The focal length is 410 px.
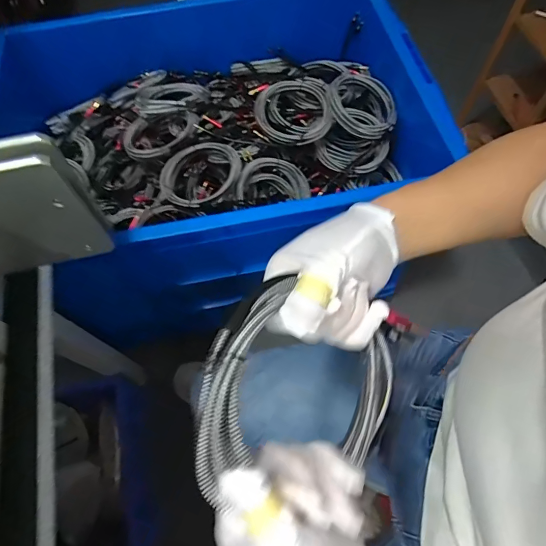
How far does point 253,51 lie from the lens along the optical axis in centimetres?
98.9

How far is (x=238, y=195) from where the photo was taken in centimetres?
67.8

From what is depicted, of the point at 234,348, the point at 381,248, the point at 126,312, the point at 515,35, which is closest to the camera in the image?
the point at 234,348

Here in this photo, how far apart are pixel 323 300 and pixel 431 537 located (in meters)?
0.247

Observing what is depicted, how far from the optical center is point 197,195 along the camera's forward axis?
0.800m

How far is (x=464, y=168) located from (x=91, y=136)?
2.736 ft

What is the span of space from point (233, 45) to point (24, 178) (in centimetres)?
88.3

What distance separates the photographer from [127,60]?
3.146 ft

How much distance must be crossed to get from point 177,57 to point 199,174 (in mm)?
403

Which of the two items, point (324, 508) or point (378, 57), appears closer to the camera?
point (324, 508)

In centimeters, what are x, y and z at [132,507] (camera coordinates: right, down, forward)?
(-26.5, 43.6, 79.4)

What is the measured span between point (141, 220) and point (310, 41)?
62.2 cm

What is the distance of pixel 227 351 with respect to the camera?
0.228m

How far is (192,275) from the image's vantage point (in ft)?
2.490

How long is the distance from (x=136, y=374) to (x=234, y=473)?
2.698ft

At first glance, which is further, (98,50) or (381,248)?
(98,50)

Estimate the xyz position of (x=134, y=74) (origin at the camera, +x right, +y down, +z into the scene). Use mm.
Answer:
(-350, -502, 994)

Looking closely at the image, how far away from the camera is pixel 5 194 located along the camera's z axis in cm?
25.2

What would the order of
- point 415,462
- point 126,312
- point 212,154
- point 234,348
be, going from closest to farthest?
1. point 234,348
2. point 415,462
3. point 212,154
4. point 126,312

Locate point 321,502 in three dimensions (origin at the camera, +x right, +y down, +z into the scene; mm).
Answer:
(27, 127, 236)

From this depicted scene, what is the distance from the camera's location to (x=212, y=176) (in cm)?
81.3

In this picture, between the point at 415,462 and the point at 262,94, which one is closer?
the point at 415,462

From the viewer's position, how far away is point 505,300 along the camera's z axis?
0.760 meters
